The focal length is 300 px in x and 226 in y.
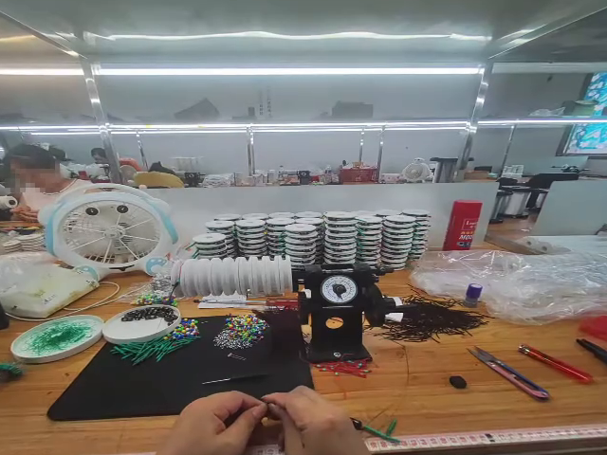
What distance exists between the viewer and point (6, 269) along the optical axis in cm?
57.3

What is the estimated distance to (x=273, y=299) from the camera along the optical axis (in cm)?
56.0

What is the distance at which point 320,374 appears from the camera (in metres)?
0.379

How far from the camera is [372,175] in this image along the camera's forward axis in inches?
131.68

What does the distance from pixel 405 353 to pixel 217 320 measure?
30.6 centimetres

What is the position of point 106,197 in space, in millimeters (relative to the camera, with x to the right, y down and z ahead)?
(-426, -86, 624)

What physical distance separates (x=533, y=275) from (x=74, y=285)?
0.859 m

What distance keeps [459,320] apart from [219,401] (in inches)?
17.34

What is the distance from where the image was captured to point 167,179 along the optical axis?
2.271m

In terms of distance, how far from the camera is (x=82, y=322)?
48.5 cm

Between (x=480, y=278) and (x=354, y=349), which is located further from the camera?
(x=480, y=278)

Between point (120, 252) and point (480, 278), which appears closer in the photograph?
point (480, 278)

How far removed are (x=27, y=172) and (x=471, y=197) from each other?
1731mm

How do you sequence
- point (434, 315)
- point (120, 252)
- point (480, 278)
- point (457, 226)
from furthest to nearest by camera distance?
point (457, 226), point (120, 252), point (480, 278), point (434, 315)

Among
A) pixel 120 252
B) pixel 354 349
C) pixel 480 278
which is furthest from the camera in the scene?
pixel 120 252

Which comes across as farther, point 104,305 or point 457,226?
point 457,226

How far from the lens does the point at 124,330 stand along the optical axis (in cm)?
45.9

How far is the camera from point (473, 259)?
65.1 centimetres

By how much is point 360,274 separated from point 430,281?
298 millimetres

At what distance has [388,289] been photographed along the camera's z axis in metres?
0.659

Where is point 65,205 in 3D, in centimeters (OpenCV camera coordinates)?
(-49.0, -5.9, 58.6)

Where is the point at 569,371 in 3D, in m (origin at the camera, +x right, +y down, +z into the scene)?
(0.349, 0.253, 0.401)

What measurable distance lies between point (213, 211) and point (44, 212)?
1.195 ft
